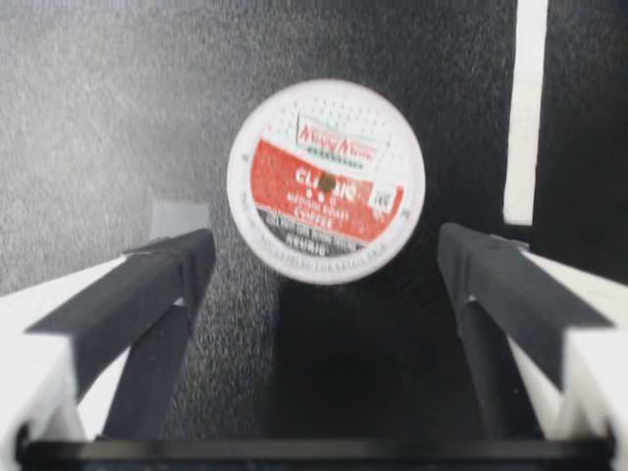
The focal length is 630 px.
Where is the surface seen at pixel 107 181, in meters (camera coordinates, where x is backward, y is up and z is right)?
(-0.201, 0.021, -0.066)

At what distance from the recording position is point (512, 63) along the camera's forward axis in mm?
195

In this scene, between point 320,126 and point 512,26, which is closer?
point 320,126

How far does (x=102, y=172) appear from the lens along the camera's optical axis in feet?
0.66

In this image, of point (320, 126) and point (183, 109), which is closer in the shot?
point (320, 126)

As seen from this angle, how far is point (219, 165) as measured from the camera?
0.20 metres

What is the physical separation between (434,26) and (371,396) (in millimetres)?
118

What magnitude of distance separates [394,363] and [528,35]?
4.34 inches

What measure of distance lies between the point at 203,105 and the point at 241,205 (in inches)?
2.32

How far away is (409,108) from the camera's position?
0.646 feet

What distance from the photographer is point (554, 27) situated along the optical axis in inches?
7.61

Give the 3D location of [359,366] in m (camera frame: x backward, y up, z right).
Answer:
(-0.195, -0.038, 0.015)

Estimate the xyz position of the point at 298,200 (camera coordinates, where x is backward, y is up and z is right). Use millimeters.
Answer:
(-158, 11, -3)

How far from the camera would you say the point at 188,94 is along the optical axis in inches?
7.92

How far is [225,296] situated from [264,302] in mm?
13

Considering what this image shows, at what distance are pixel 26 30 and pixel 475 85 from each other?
146 millimetres

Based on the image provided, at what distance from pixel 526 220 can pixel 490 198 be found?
1.3cm

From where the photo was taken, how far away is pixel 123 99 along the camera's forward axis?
0.20 meters

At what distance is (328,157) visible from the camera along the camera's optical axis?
0.16 m

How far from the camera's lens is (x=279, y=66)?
0.20 m
